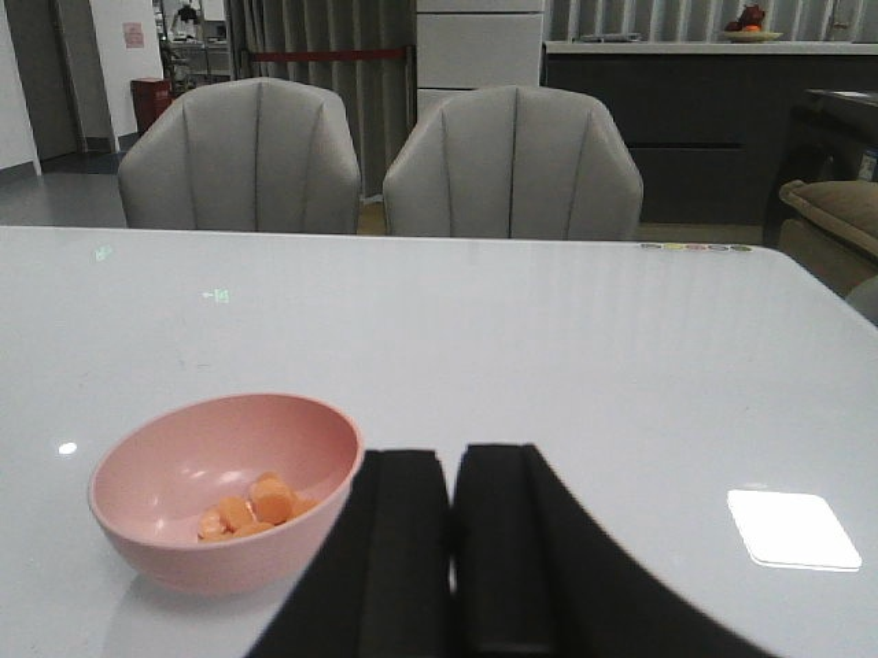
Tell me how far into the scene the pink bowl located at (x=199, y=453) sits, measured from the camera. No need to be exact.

0.40 meters

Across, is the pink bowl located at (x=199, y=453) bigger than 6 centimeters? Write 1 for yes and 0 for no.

1

